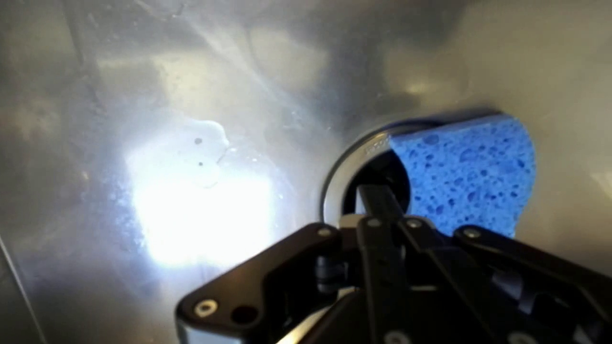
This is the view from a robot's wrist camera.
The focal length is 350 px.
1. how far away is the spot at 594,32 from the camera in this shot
18.5 centimetres.
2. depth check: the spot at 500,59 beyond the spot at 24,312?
No.
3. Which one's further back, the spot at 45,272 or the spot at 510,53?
The spot at 45,272.
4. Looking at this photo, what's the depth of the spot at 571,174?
21.4 centimetres.
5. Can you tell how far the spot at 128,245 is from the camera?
24.3 centimetres.
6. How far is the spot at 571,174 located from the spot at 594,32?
8.1 centimetres.
